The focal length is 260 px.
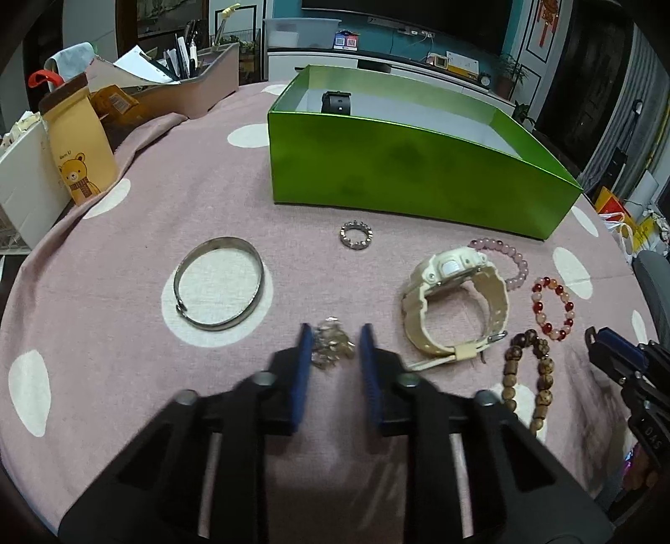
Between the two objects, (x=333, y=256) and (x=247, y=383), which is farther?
(x=333, y=256)

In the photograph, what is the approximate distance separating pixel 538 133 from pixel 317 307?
322.4 centimetres

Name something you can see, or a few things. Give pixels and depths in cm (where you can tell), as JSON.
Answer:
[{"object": "cream plastic wristwatch", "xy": [457, 308], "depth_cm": 14.9}, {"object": "small gold-coloured cluster charm", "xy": [333, 347], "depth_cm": 12.6}, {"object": "tan paper bag", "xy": [82, 153]}, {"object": "black watch", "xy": [336, 102], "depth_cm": 18.7}, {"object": "small studded silver ring", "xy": [356, 234]}, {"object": "plain silver bangle", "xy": [220, 289]}]

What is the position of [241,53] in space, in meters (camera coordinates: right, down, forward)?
(-0.662, -1.496, 1.269)

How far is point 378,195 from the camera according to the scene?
0.18m

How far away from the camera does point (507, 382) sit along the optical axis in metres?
0.12

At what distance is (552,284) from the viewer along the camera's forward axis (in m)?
0.17

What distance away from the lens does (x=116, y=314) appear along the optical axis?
119 mm

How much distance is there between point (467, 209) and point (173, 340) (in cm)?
22.5

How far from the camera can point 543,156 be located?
0.646 feet

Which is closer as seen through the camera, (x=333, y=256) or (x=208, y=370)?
(x=208, y=370)

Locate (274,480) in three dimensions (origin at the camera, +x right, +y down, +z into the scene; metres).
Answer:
(-0.027, 0.098, 0.084)

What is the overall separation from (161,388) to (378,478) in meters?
0.12

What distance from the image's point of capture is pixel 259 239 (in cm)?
16.7

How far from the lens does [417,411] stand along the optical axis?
0.06 metres

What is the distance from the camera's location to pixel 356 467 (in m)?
0.09

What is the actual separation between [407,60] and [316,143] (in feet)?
6.62

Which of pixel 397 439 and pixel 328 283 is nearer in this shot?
pixel 397 439
